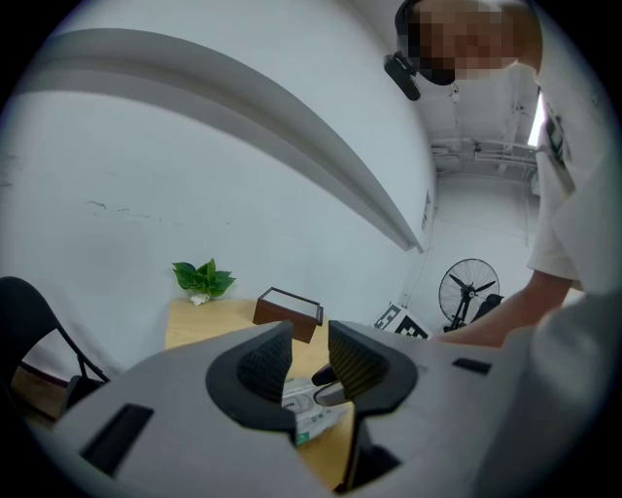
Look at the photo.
Prompt: which of the spot at (358, 343) and the spot at (333, 146) does the camera see from farther away
A) the spot at (333, 146)
B) the spot at (358, 343)
Response: A

Prompt: How far off is the spot at (290, 159) from whoever took this picture?
A) 22 inches
B) 103 inches
C) 37 inches
D) 62 inches
Response: A

Prompt: 39 inches — is the spot at (359, 309) closer than that to the camera?
A) Yes
B) No
Response: B

Prompt: Figure out whether the spot at (234, 290) or the spot at (420, 232) is nearer the camera.
A) the spot at (234, 290)
B) the spot at (420, 232)
Response: A

Prompt: Depth reading at the spot at (435, 154)?
A) 115 inches
B) 73 inches
Response: B

